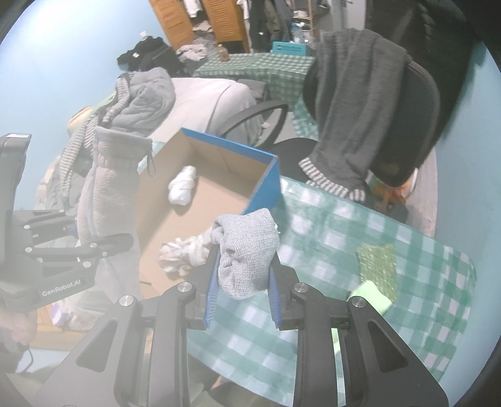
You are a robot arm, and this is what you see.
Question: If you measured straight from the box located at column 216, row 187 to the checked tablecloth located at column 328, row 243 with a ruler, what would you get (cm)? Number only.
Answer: 25.3

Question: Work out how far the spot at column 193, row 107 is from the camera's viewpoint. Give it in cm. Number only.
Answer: 103.3

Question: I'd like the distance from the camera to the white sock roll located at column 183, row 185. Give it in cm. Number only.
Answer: 38.8

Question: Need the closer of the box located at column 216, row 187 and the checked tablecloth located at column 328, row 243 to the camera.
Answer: checked tablecloth

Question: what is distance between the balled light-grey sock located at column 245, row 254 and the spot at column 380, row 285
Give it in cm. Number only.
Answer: 28.8

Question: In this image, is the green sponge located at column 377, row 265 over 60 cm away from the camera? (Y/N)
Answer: N

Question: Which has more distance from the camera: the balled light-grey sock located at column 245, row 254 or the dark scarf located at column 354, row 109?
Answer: dark scarf

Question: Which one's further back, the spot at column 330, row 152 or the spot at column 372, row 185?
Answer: spot at column 372, row 185

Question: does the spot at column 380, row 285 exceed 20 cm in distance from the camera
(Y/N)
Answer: Y

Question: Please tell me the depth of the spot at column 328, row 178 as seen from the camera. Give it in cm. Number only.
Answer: 58.5

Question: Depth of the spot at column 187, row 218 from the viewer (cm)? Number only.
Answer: 39.4

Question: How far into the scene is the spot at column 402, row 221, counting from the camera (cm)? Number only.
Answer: 33.9

